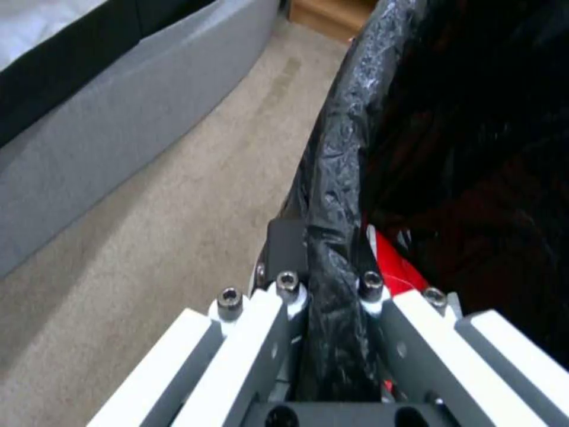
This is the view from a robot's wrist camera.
depth check: the point at (x=166, y=53) beyond the point at (x=223, y=160)? True or false?
false

Next: depth of the point at (x=193, y=141) minus depth of the point at (x=40, y=365).
0.278 m

How far is the point at (x=339, y=55) from where the picture was taken?
1.033 m

In three-dimensional space, how far apart are the point at (x=392, y=43) and the point at (x=166, y=53)?
0.550 m

Please tell me whether the point at (x=392, y=43) or the point at (x=237, y=60) is farther from the camera.
the point at (x=237, y=60)

